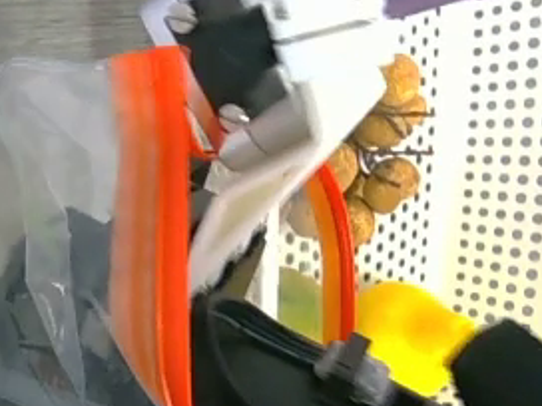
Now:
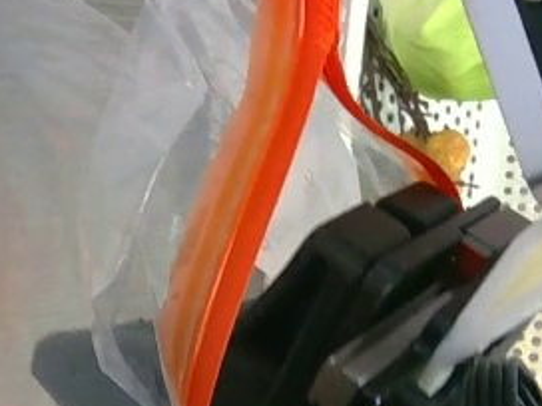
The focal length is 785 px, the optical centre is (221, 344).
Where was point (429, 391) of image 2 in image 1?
moved
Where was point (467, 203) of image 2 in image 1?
[431, 140]
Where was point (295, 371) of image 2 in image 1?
moved
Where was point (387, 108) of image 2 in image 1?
hidden
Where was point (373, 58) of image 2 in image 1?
out of view
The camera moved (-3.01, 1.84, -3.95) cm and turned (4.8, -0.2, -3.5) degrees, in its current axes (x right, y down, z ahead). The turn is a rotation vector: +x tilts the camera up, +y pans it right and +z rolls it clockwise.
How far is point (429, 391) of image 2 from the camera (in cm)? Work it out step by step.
Same point in image 1: it moved, so can't triangulate
Depth by eye ~ 13.4 cm
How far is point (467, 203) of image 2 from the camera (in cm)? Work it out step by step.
Same point in image 1: (431, 140)
Lens distortion: small
With the camera's turn undone = (431, 140) rotated by (-4.8, 0.2, 3.5) degrees = (440, 222)
Parallax in x = 440 - 467 = -27 px
Pixels from centre = 440 - 221 = 219 px
Depth = (focal length * move right - pixels from centre * move ahead) / parallax = (785 * (-3.01) - 219 * (-3.95)) / (-27) = (-2362.85 - (-865.05)) / (-27) = -1497.8 / (-27) = 55.5 cm
